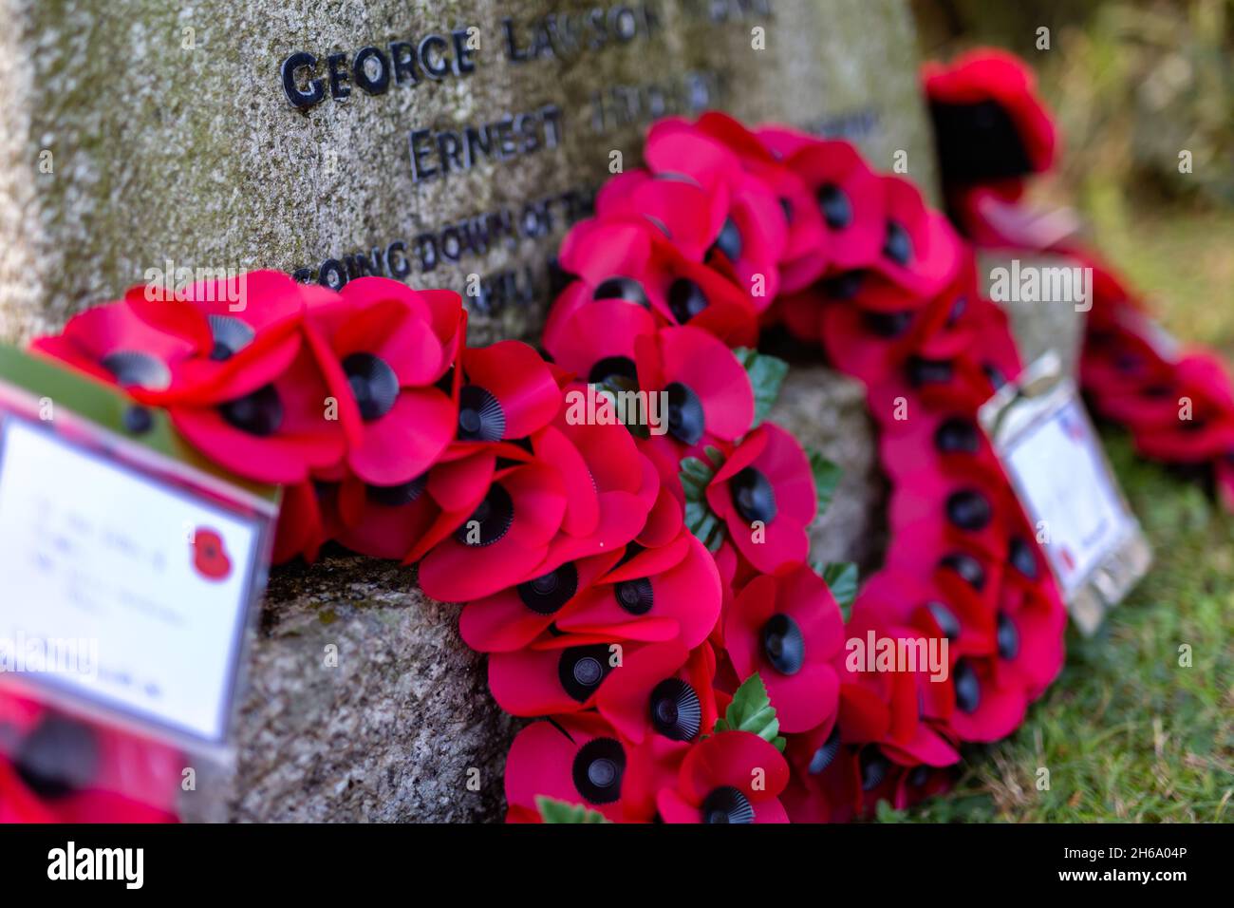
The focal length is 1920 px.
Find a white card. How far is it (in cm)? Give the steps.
Position in the image: (1068, 492)
Endpoints: (1048, 418), (1087, 576)
Span in the image = sqrt((1087 - 1048)^2 + (576 - 418)^2) = 163 px
Actual span: about 7.5 cm
Distance = focal length * actual span / span in the image = 1920 * 7.5 / 163 = 88.3 cm
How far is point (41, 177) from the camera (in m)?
0.678
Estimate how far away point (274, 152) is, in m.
0.705
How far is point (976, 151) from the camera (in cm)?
112.4
